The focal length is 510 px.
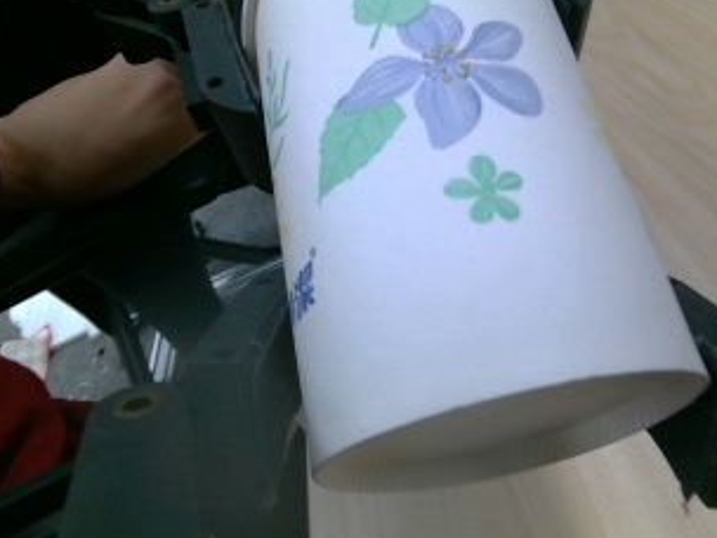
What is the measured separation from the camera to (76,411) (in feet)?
1.207

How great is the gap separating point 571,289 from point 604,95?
29.9 centimetres

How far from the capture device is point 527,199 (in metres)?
0.059

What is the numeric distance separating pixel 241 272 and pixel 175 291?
37.28 inches

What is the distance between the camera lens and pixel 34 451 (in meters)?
0.315

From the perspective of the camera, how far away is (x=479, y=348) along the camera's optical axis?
2.25 inches

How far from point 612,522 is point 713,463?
117mm

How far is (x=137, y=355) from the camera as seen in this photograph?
4.161ft

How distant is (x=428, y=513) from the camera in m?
0.191

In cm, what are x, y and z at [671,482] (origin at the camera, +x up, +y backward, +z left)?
(-7.1, -16.0, -10.4)

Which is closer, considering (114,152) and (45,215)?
(114,152)

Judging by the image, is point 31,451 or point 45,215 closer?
point 31,451

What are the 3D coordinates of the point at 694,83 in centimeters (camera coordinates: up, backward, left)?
(10.8, -27.6, -19.5)

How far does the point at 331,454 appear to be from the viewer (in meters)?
0.071

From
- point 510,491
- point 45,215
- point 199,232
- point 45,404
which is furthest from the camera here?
point 199,232

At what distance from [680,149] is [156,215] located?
0.349 m

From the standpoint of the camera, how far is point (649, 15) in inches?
13.41

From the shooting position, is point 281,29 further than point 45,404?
No

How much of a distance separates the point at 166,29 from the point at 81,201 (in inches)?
12.21

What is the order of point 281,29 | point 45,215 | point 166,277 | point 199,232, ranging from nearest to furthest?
point 281,29 → point 45,215 → point 166,277 → point 199,232

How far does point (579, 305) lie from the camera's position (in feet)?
0.203

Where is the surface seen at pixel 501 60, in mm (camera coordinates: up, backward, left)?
(34, -81, -23)

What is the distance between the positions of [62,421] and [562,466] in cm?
30.5
